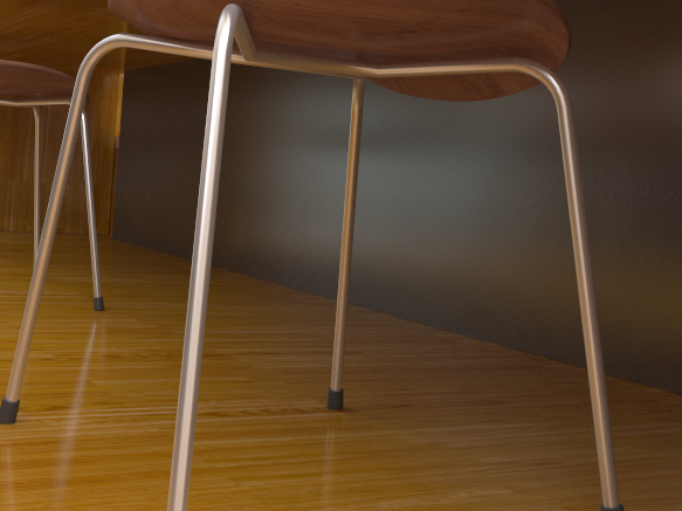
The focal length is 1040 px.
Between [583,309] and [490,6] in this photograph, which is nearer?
[490,6]

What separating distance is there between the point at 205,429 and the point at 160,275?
140cm

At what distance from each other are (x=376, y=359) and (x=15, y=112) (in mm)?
2226

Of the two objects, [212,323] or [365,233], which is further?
[365,233]

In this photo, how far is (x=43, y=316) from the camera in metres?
1.63

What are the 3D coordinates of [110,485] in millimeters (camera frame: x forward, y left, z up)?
(810, 180, -179)

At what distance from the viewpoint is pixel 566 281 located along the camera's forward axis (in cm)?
161

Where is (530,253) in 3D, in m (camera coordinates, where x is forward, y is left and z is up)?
(1.68, -0.30, 0.00)

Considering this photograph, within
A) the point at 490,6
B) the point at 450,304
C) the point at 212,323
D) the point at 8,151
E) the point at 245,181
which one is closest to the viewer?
the point at 490,6

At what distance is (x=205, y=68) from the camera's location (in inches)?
110

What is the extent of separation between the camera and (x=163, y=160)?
3030 mm

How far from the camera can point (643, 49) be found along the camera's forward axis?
1485mm

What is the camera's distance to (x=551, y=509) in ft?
2.83

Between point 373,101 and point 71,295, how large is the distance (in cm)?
70

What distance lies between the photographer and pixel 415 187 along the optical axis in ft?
6.37

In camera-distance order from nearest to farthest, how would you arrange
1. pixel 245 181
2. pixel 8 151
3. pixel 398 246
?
pixel 398 246 → pixel 245 181 → pixel 8 151

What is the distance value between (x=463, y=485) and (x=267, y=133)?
5.43 ft

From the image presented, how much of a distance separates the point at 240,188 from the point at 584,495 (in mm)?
1767

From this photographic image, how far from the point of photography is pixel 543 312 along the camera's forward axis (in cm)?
165

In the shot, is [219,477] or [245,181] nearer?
[219,477]

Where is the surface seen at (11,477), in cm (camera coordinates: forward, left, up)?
(81, 26, -17)

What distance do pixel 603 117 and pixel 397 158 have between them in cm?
53

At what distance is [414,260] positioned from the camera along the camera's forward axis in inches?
76.4
